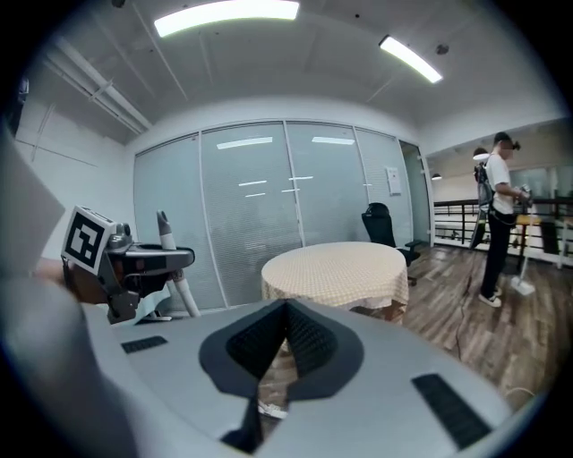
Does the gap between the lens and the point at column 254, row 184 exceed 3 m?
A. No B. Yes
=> A
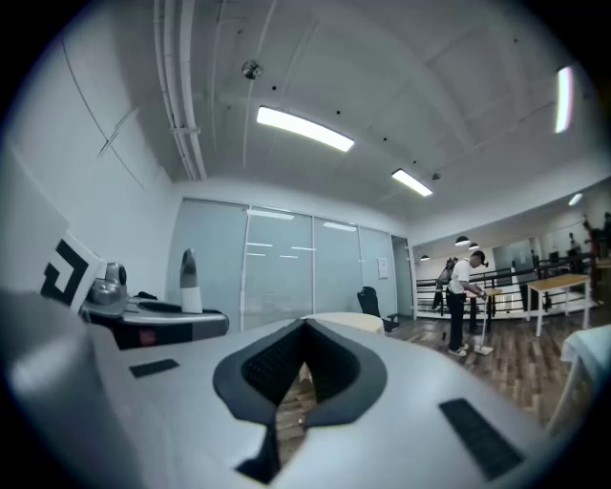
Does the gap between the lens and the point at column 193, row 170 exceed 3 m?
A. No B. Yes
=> A
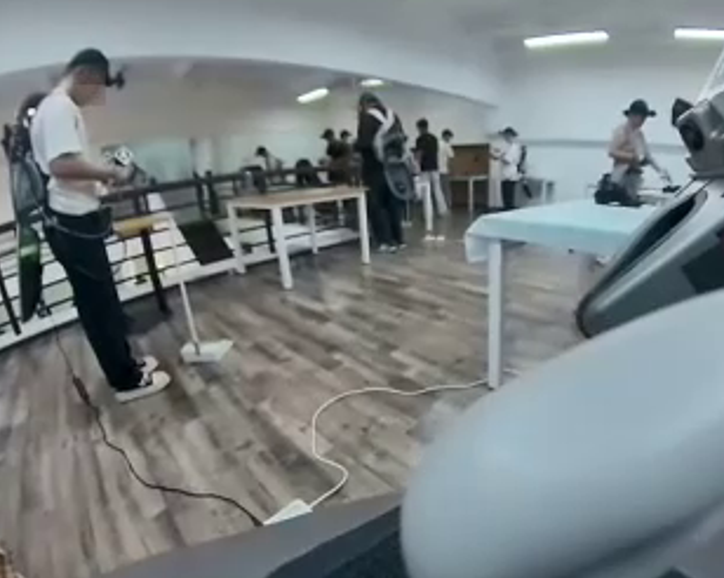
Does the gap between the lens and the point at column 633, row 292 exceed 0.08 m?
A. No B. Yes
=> B
